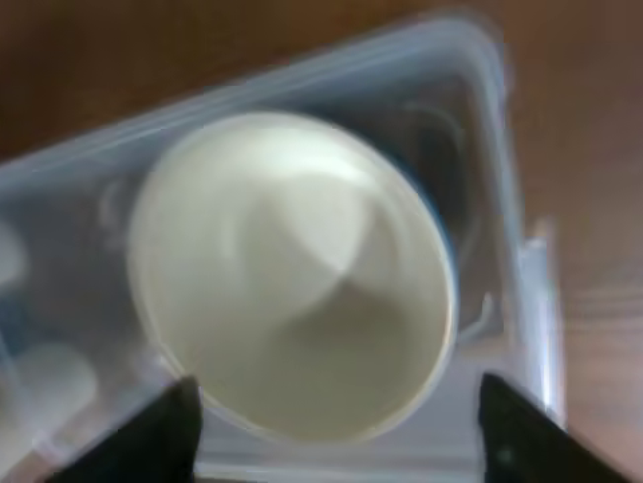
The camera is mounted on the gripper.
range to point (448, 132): 24.2 cm
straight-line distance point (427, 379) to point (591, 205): 12.8 cm
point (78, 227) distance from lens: 35.9 cm
